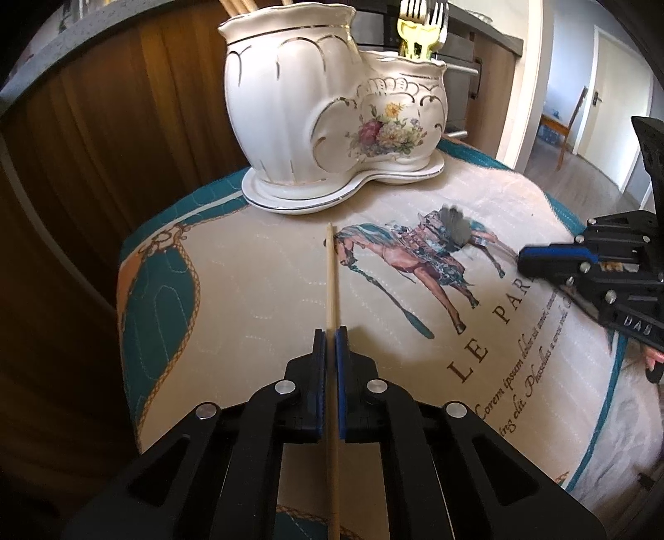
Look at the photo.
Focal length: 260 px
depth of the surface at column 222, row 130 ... 321 mm
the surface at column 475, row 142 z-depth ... 777 mm
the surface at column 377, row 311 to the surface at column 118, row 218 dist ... 405 mm
